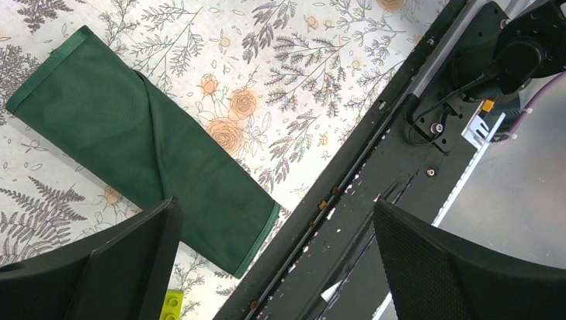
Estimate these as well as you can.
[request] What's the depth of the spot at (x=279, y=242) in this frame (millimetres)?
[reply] 362 millimetres
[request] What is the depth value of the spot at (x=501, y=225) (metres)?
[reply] 0.442 metres
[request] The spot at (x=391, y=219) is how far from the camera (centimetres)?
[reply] 12.5 centimetres
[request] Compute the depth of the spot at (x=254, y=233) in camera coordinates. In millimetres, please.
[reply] 322 millimetres
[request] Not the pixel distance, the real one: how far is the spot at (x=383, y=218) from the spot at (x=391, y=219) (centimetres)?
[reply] 1.0 centimetres
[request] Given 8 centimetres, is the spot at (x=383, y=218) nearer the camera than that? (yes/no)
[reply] no
